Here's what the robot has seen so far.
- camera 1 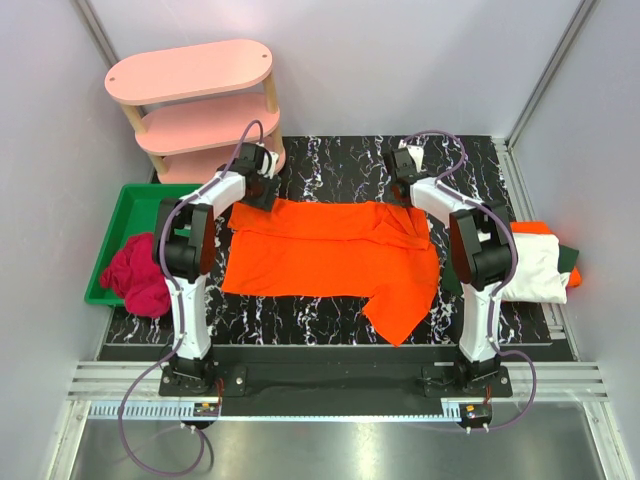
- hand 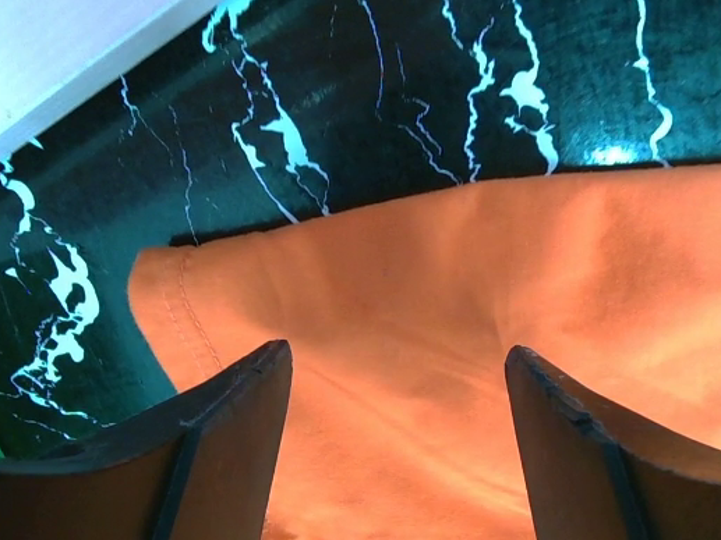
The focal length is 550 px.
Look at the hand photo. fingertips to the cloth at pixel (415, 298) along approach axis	0.016 m
